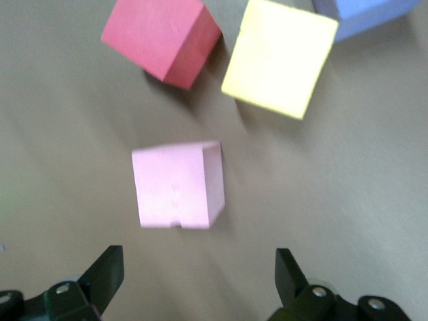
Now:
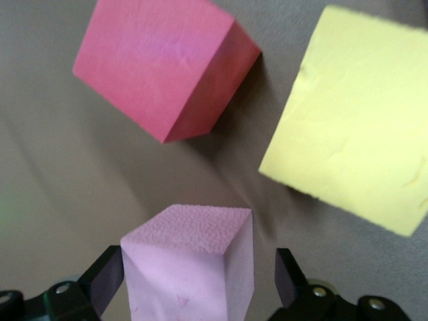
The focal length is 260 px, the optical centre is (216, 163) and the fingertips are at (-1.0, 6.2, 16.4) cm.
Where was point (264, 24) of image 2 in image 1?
[223, 16]
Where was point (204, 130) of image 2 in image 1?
[186, 84]
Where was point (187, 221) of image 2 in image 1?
[176, 146]
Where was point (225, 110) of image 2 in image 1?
[200, 72]
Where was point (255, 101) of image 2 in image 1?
[219, 65]
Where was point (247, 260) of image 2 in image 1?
[218, 171]
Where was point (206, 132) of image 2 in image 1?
[188, 87]
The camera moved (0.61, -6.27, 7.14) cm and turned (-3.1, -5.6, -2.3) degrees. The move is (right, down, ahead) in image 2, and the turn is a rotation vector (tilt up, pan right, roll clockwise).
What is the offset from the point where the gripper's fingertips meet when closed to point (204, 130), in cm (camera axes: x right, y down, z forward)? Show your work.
Same point in image 1: (186, 84)
Lens distortion: small
Without the rotation = (186, 84) rotated by (3.1, 5.6, 2.3) degrees = (215, 68)
Parallax in y = 68 − 130 = -62 px
Pixels from centre = 68 − 163 = -95 px
Depth = (focal length × move down − pixels from centre × move ahead) ÷ parallax = (260 × (-6.27) − (-95) × 7.14) ÷ (-62) = (-1630.2 − (-678.3)) ÷ (-62) = -951.9 ÷ (-62) = 15.4 cm
Right of the camera = (x − centre x) × depth ÷ focal length = (204 − 216) × 15.4 ÷ 260 = -0.7 cm
Down from the camera = (y − centre y) × depth ÷ focal length = (130 − 163) × 15.4 ÷ 260 = -2.0 cm
Offset = (right, down, depth) − fingertips = (-0.7, -2.0, 15.4) − (-1.0, 6.2, 16.4) = (0.3, -8.2, -1.0) cm
Between the fingers? no
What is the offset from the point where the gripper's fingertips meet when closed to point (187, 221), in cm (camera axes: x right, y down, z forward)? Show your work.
Same point in image 1: (176, 146)
Lens distortion: small
Without the rotation = (176, 146) rotated by (3.1, 5.6, 2.3) degrees = (203, 131)
Parallax in y = 131 − 221 = -90 px
Pixels from centre = 131 − 163 = -32 px
Depth = (focal length × move down − pixels from centre × move ahead) ÷ parallax = (260 × (-6.27) − (-32) × 7.14) ÷ (-90) = (-1630.2 − (-228.48)) ÷ (-90) = -1401.72 ÷ (-90) = 15.6 cm
Right of the camera = (x − centre x) × depth ÷ focal length = (187 − 216) × 15.6 ÷ 260 = -1.7 cm
Down from the camera = (y − centre y) × depth ÷ focal length = (221 − 163) × 15.6 ÷ 260 = 3.5 cm
Offset = (right, down, depth) − fingertips = (-1.7, 3.5, 15.6) − (-1.0, 6.2, 16.4) = (-0.7, -2.7, -0.8) cm
Between the fingers? no
